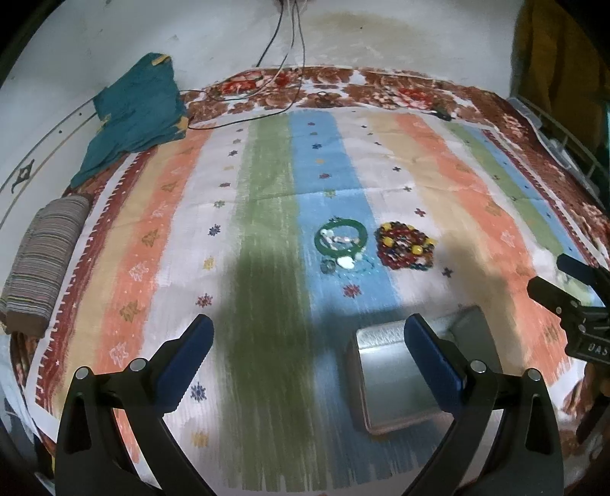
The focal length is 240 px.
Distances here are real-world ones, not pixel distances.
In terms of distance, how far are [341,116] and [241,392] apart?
674 millimetres

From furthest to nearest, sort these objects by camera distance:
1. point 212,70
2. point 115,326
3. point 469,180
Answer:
point 212,70, point 469,180, point 115,326

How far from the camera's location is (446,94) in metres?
0.691

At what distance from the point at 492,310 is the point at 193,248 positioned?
0.443 metres

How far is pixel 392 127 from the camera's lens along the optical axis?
1.809ft

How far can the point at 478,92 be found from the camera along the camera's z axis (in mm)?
700

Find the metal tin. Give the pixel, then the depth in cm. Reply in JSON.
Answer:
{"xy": [400, 375], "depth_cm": 20.9}

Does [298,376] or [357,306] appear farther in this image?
[357,306]

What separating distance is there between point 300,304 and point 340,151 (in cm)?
34.7

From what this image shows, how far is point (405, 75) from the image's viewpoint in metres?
0.740

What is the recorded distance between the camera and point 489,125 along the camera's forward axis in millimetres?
658

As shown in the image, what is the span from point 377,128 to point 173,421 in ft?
2.338

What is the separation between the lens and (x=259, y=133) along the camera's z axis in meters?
0.525

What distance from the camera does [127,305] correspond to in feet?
0.853

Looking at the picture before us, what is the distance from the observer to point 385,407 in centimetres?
19.1

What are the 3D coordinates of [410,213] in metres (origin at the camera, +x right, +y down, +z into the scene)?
(0.165, -0.062, 0.353)

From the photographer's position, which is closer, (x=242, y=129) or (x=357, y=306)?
(x=357, y=306)

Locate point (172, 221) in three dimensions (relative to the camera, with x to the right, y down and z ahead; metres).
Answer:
(-0.236, -0.052, 0.355)
